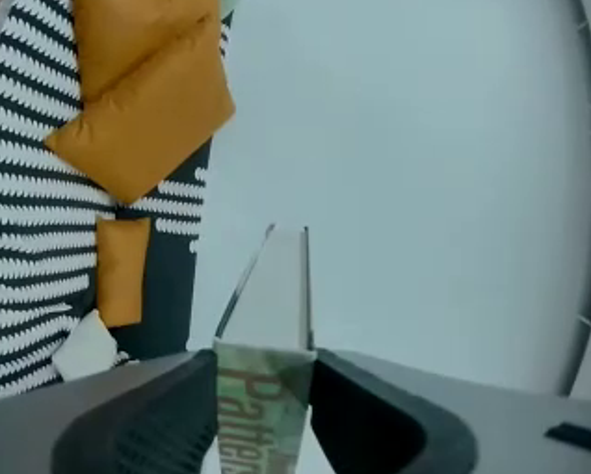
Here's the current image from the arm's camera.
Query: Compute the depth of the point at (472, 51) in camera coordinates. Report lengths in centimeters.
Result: 68.6 centimeters
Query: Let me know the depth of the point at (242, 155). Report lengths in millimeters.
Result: 772 millimeters
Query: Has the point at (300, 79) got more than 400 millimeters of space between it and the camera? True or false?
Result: True
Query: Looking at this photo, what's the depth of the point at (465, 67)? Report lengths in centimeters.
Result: 69.8 centimeters
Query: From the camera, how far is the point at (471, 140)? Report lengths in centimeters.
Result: 74.2 centimeters
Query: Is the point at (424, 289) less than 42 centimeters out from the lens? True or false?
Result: False
